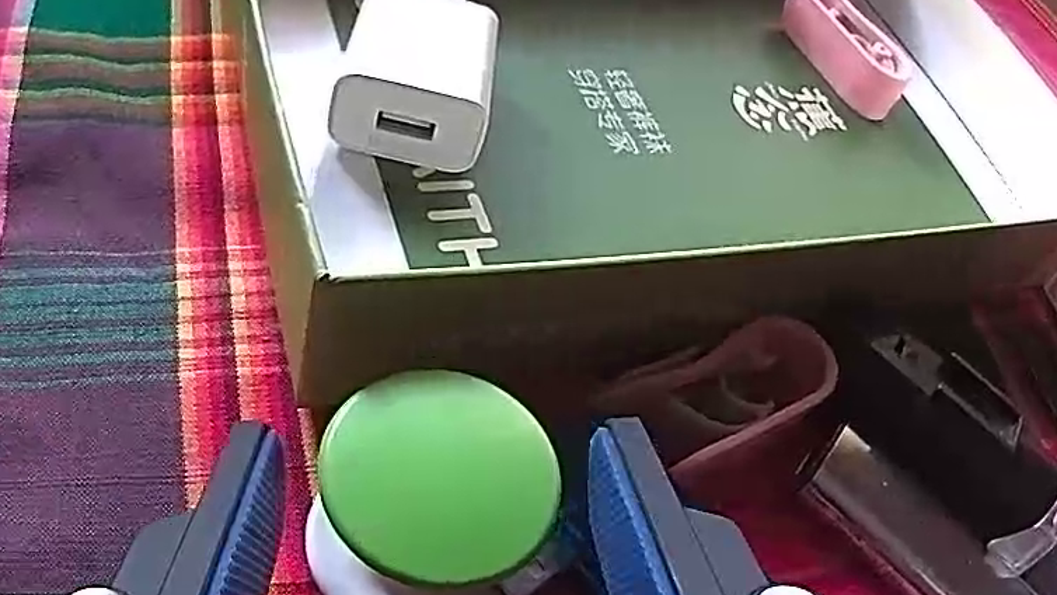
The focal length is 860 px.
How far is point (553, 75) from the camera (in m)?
0.223
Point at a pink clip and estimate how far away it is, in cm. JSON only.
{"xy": [847, 55], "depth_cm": 24.3}
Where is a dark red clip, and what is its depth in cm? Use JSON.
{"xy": [728, 392], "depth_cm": 15.4}
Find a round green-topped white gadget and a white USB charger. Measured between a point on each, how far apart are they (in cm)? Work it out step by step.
Round green-topped white gadget: at (440, 483), depth ≈ 11.2 cm
White USB charger: at (412, 90), depth ≈ 17.6 cm
Difference in the image plane ≈ 6.2 cm
Depth difference = 17.6 − 11.2 = 6.4 cm
Distance = √(difference in the image plane² + depth difference²) = √(6.2² + 6.4²) = 8.9 cm
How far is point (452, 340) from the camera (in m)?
0.138
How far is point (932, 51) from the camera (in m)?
0.271
